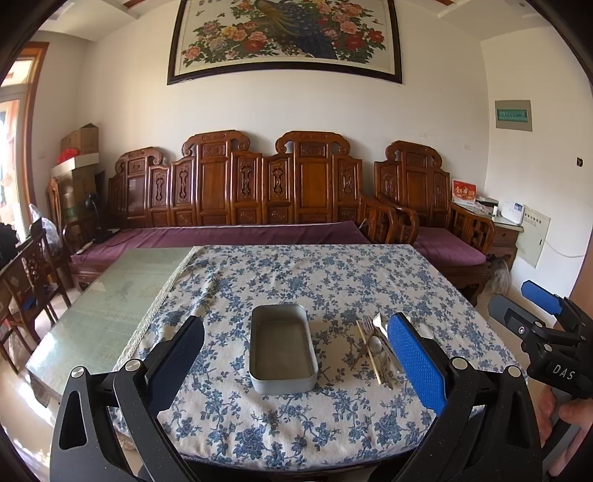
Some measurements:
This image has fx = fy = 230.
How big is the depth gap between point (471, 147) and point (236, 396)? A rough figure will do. by 1.1 meters
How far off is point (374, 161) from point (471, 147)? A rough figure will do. Roughly 1.0 meters.
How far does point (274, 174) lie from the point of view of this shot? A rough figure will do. It's 1.5 meters away.
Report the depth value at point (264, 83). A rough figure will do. About 1.3 meters.
